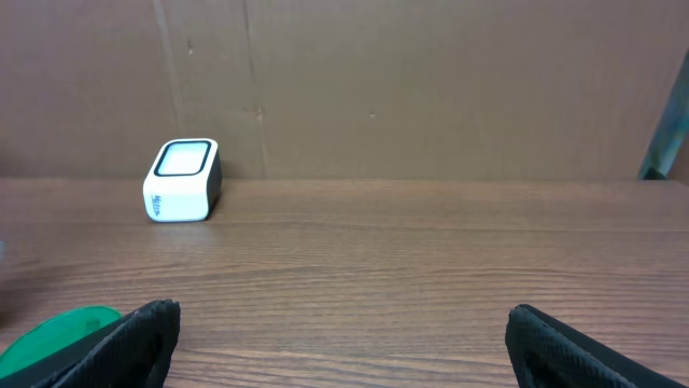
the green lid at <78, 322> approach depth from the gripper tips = 9.8 centimeters
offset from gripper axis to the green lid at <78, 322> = Left by 17.4 centimeters; down by 10.1 centimeters
